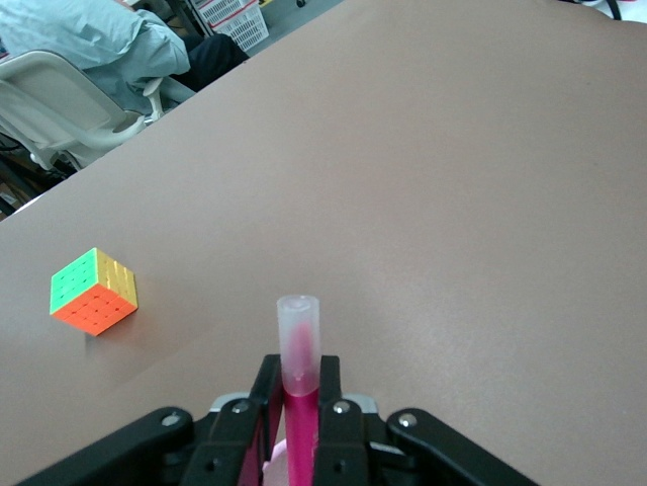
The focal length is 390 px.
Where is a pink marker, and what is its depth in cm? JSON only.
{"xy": [297, 309], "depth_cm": 13.5}
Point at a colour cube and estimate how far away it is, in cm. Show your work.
Position in the image: (93, 291)
Endpoints: (71, 263), (112, 324)
Apparent size = sqrt((112 - 71)^2 + (324 - 263)^2) = 73 px
Actual size ≈ 8.0 cm
Depth = focal length * actual size / apparent size = 390 * 8.0 / 73 = 42.7 cm
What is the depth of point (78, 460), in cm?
9.4
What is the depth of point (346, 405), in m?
0.119
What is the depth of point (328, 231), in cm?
40.1
